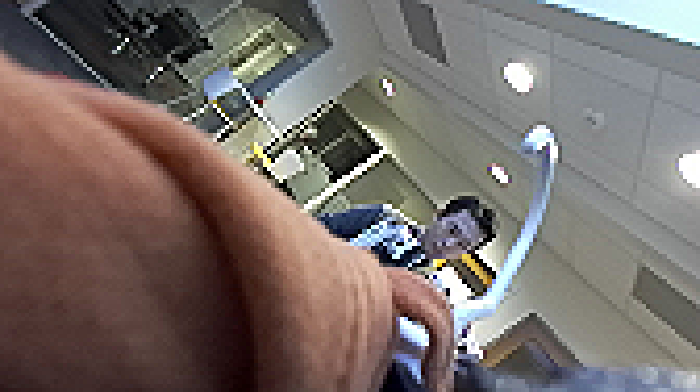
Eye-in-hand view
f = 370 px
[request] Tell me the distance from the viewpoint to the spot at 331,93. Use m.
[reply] 4.2 m
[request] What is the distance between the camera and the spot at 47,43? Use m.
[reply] 2.9 m
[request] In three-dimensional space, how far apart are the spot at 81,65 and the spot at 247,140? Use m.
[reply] 1.6 m
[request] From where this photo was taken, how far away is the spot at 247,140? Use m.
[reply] 4.1 m
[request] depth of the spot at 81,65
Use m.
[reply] 3.2 m
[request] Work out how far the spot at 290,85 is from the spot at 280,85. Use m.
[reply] 0.1 m
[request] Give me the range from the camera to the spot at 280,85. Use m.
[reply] 3.8 m
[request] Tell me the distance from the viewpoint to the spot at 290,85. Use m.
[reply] 3.9 m
